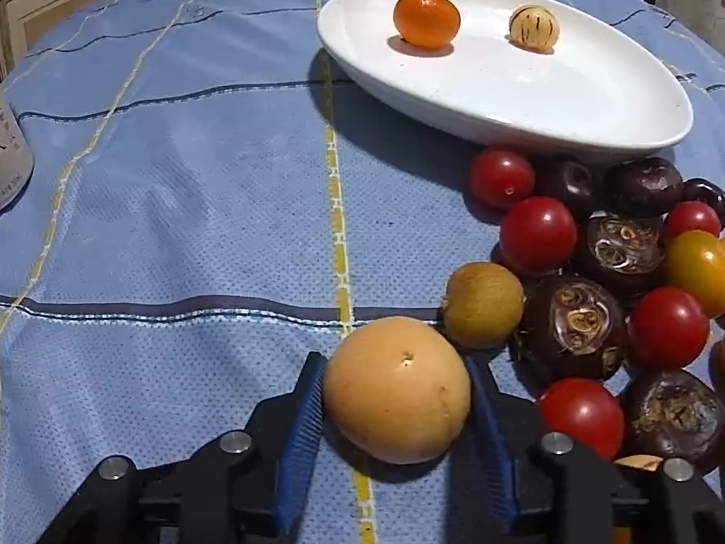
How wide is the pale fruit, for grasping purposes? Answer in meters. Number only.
0.040
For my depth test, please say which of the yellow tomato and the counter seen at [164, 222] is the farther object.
counter
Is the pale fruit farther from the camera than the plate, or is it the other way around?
plate
